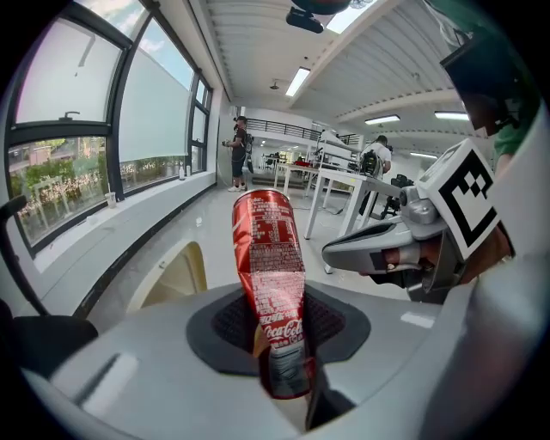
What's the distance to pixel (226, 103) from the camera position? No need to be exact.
283 cm
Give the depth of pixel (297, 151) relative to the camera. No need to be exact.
535 cm
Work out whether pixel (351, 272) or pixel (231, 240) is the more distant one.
pixel (231, 240)
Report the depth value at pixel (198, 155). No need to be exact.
264 cm
